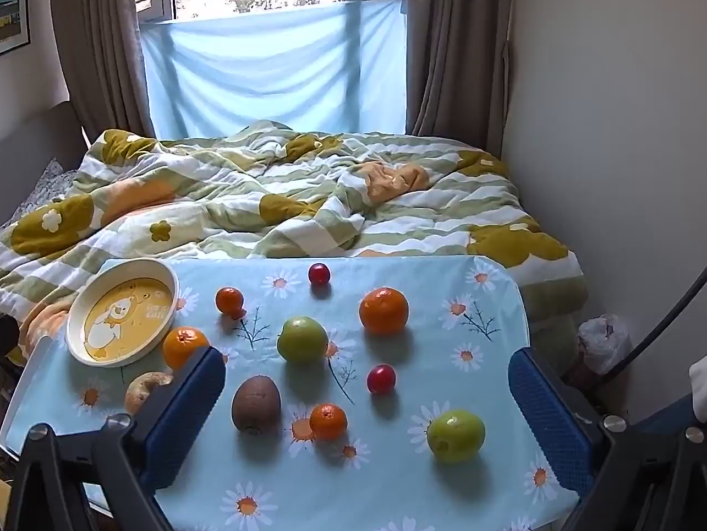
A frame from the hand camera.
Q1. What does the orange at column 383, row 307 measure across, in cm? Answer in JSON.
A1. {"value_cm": 5.7}

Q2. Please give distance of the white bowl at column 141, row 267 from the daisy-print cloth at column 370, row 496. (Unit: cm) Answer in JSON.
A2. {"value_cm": 45.5}

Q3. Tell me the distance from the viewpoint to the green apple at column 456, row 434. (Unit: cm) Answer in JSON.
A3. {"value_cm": 25.9}

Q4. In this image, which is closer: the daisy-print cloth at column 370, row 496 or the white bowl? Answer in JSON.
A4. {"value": "daisy-print cloth"}

